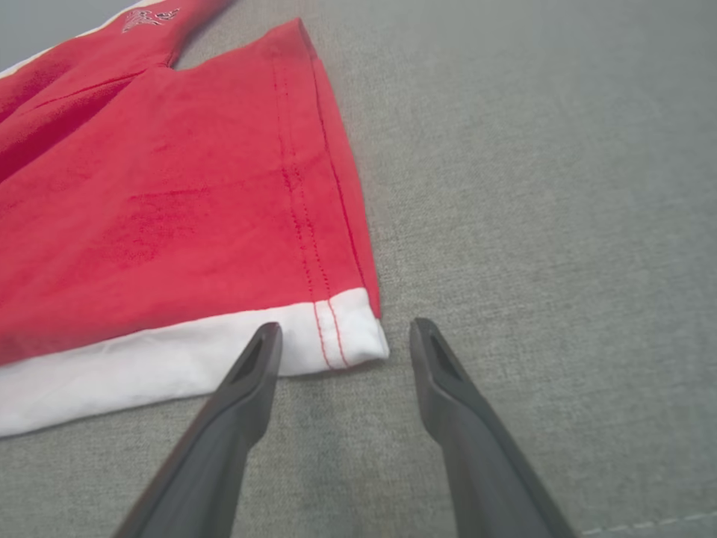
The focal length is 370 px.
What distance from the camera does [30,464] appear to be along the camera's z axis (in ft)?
0.372

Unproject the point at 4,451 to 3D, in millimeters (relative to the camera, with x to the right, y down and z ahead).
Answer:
(-128, 65, 118)

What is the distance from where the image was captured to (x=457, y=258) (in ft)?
0.358

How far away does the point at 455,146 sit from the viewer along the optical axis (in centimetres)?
13.0

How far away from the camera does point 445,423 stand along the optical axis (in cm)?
7.6

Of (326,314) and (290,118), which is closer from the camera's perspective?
(326,314)

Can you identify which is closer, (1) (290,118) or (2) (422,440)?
(2) (422,440)

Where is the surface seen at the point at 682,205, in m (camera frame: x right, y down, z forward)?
(0.087, -0.017, 0.102)

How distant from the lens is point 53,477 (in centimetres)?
10.9

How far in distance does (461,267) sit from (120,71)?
8.35 inches

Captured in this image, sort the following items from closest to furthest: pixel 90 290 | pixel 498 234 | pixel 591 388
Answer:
1. pixel 591 388
2. pixel 498 234
3. pixel 90 290

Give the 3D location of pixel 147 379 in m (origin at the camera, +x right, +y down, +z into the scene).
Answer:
(-0.070, 0.036, 0.115)

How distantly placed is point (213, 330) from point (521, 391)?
0.302 ft

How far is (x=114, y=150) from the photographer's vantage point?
0.174 m

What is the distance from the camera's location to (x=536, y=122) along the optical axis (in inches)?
5.03

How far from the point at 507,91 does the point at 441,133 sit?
0.029 meters

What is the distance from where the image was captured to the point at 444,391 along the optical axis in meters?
0.078

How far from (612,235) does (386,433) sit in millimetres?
81

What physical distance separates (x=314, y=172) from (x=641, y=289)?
105 millimetres

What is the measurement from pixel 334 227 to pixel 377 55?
9.1 centimetres

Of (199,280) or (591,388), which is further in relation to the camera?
(199,280)

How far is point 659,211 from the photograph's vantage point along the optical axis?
10.3 cm

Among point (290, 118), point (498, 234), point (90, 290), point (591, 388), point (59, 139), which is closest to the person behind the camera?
point (591, 388)
